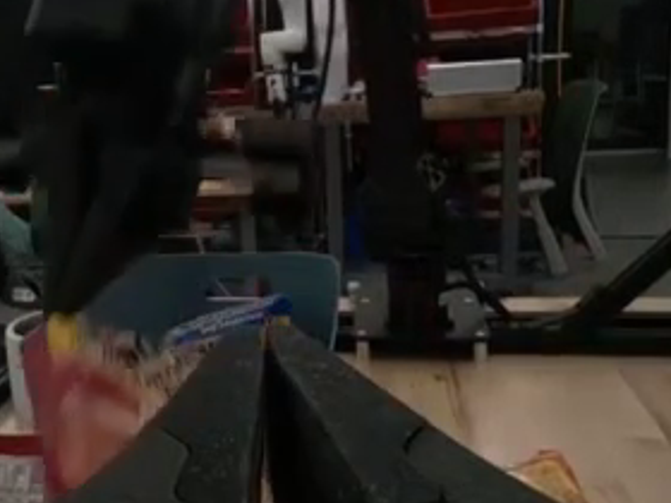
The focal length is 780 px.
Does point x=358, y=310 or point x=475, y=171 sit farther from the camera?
point x=475, y=171
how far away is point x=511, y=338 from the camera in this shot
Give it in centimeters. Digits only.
71.7
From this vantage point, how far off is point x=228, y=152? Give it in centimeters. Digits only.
34.9
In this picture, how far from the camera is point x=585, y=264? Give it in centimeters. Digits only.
264.4
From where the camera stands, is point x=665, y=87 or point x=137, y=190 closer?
point x=137, y=190
